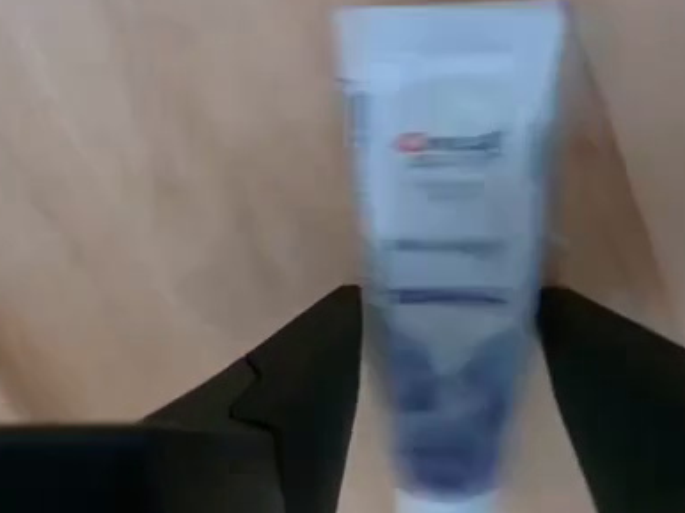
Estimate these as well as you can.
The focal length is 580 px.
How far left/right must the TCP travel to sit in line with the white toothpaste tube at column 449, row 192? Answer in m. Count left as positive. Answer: 0.003
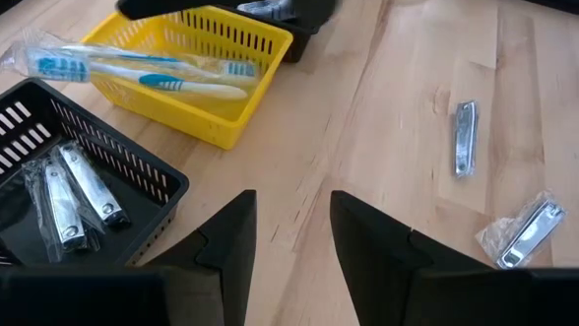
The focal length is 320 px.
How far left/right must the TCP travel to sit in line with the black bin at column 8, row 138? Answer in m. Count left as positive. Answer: 0.200
